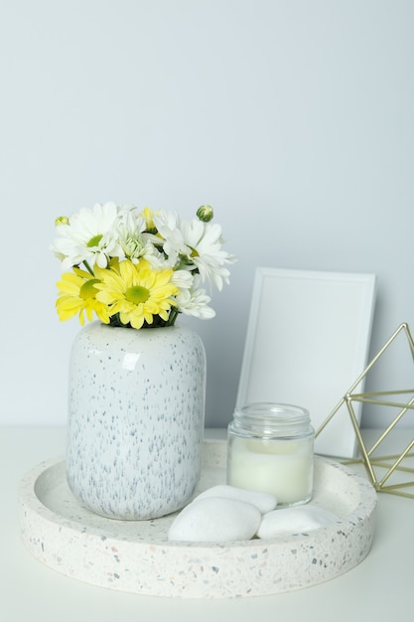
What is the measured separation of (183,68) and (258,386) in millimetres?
475

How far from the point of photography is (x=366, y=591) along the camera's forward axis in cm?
70

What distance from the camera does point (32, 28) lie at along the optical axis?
1.16m

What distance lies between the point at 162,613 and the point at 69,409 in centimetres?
27

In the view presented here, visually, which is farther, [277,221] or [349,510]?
[277,221]

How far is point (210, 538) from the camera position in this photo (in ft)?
2.39

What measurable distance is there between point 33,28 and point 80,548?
77 centimetres

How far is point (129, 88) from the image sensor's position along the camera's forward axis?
3.86 feet

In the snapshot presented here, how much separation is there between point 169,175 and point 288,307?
0.86 feet

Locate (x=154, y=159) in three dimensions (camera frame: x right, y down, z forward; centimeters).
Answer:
(-8, -22, 119)

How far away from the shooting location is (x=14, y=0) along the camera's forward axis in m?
1.15

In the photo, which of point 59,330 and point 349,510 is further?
point 59,330

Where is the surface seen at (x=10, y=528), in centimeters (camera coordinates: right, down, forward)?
(-20, 22, 83)

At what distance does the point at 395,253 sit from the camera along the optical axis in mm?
1245

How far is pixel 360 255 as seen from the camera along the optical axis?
4.07ft

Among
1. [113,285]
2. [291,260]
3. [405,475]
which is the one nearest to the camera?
[113,285]

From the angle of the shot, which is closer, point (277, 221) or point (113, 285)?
point (113, 285)

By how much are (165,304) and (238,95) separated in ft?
1.67

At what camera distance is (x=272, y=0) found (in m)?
1.18

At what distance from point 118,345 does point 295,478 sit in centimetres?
24

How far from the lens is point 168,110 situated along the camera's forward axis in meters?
1.19

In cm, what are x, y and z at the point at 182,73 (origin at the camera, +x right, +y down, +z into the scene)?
(-4, -35, 118)

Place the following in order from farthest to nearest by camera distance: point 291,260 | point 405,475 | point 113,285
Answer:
point 291,260, point 405,475, point 113,285
